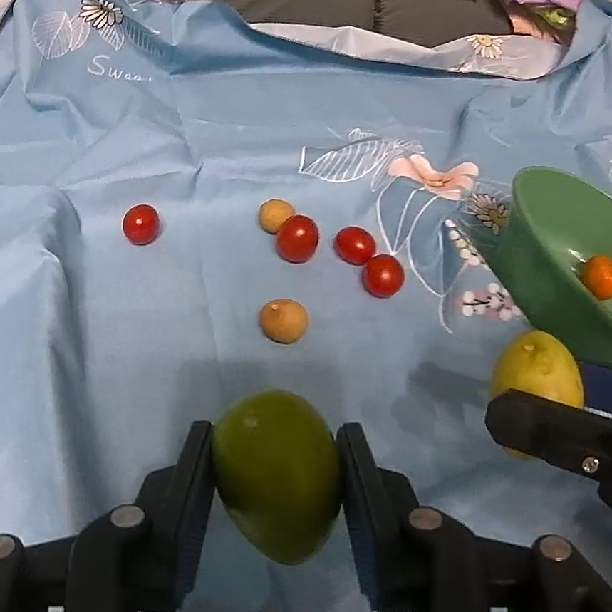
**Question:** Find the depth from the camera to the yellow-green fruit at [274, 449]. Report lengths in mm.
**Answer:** About 97 millimetres from the camera.

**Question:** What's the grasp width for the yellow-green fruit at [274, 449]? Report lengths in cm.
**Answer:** Close to 3.0 centimetres.

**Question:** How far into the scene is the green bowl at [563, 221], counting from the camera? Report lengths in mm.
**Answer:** Depth: 339 millimetres.

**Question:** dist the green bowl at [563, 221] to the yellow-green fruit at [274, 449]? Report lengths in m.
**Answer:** approx 0.380 metres

